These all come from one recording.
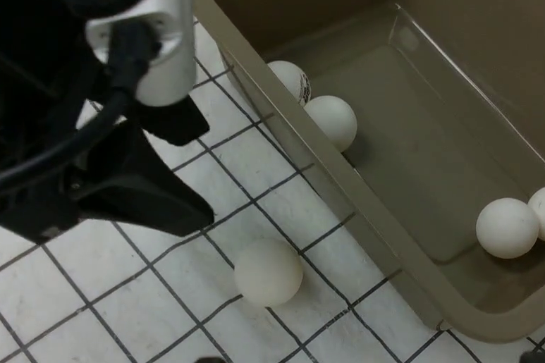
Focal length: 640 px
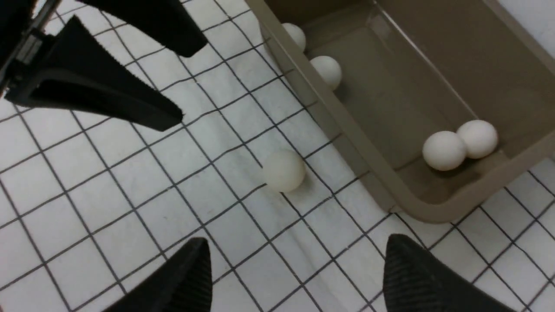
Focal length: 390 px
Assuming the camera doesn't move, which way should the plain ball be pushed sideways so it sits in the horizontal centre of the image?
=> left
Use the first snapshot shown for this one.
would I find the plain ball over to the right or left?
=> right
